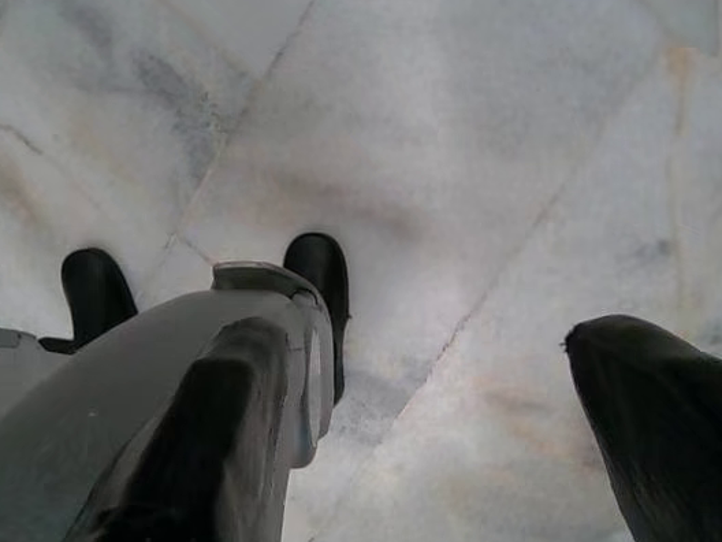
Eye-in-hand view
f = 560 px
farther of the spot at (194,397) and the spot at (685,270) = the spot at (685,270)
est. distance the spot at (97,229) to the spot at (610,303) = 57.7 cm
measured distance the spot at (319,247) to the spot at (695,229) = 39.8 cm
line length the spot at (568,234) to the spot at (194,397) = 58.6 cm
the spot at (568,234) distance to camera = 60.2 cm
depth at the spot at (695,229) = 59.6 cm
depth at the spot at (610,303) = 60.8 cm
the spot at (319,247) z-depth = 59.6 cm
